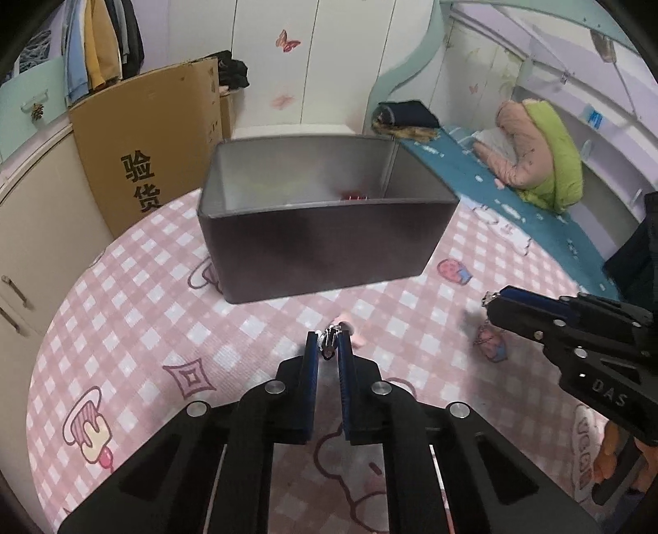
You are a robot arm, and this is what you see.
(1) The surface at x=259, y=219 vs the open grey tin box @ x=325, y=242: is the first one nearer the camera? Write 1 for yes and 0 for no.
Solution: 1
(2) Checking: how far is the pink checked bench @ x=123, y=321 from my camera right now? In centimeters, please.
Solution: 12.9
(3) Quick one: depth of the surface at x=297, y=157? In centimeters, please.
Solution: 18.1
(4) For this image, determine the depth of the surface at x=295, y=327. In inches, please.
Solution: 5.8
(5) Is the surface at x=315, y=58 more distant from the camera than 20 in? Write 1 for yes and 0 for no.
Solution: 1
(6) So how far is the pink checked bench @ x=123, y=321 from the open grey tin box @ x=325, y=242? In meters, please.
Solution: 0.146
